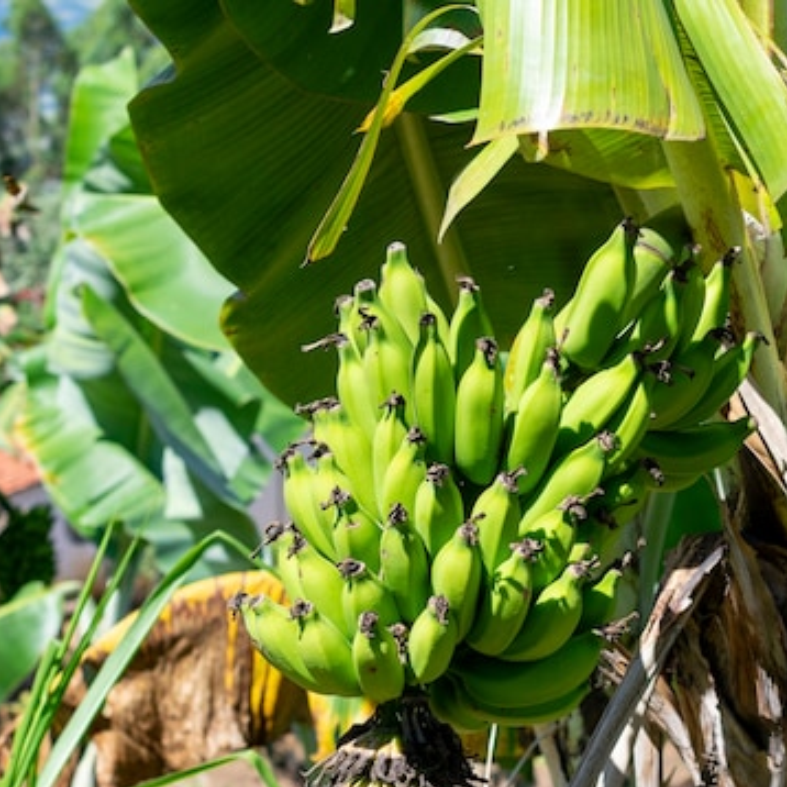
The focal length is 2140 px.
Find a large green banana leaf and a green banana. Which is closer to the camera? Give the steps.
Large green banana leaf: at (137, 359), depth ≈ 462.9 cm
Green banana: at (697, 348), depth ≈ 187.7 cm
Compare the depths: 187.7 < 462.9
Closer to the camera: green banana
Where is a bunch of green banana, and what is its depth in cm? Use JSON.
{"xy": [495, 480], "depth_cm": 176.2}
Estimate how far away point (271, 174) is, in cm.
247.8
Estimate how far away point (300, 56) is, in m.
2.313
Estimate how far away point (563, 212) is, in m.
2.563
